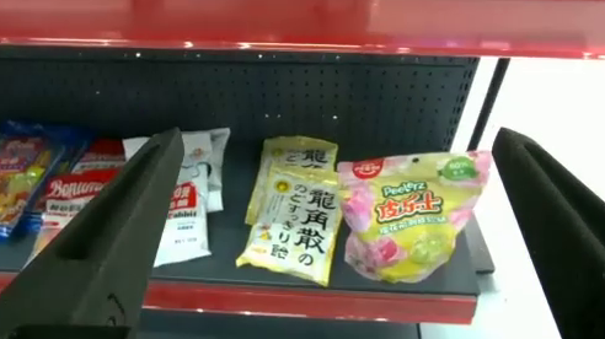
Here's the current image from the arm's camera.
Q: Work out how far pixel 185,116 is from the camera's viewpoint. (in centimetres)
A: I'd say 72.5 centimetres.
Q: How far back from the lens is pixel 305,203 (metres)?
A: Estimated at 0.633 metres.
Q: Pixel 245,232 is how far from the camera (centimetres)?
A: The camera is 62.2 centimetres from pixel 245,232.
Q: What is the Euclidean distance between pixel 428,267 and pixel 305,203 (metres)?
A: My estimate is 0.202 metres.
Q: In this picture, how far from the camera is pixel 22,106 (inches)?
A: Approximately 28.5 inches.
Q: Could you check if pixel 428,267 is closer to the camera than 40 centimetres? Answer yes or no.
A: no
